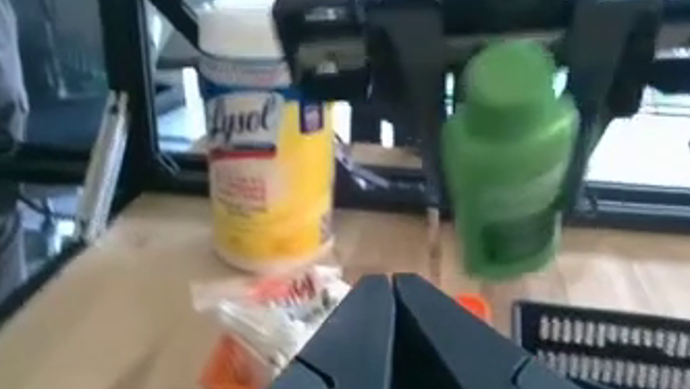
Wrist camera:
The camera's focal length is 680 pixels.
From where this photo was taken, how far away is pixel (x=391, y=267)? 0.581 metres
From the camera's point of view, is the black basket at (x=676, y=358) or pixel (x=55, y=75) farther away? pixel (x=55, y=75)
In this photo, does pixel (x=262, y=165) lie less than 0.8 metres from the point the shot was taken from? yes
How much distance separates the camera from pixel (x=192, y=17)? 0.622 metres
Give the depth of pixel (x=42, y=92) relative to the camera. 2.030 metres
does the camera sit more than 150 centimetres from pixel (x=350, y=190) no
